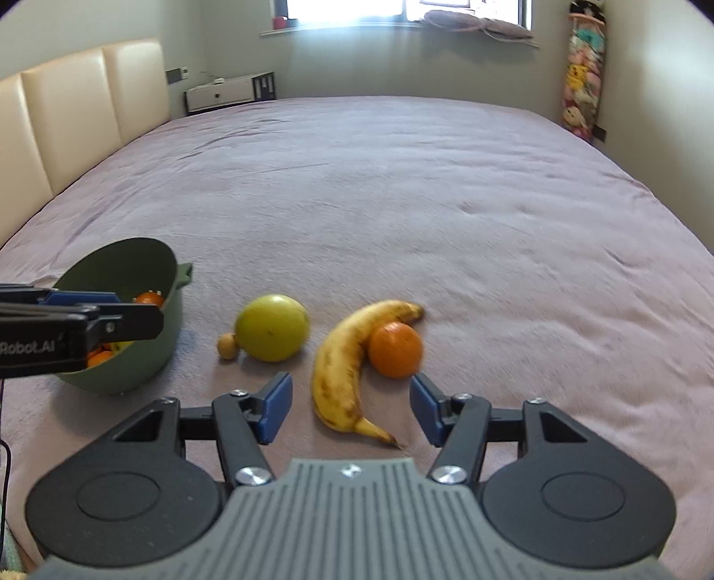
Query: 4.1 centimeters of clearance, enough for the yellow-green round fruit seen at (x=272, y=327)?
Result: no
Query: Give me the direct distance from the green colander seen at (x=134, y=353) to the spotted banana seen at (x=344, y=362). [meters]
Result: roughly 0.190 meters
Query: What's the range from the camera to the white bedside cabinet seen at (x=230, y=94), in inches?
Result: roughly 65.1 inches
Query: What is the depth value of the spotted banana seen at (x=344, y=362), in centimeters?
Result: roughly 27.4 centimeters
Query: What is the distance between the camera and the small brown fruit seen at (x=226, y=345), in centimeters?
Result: roughly 30.9 centimeters
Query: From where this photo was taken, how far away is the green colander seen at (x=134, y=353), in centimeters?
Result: roughly 25.2 centimeters
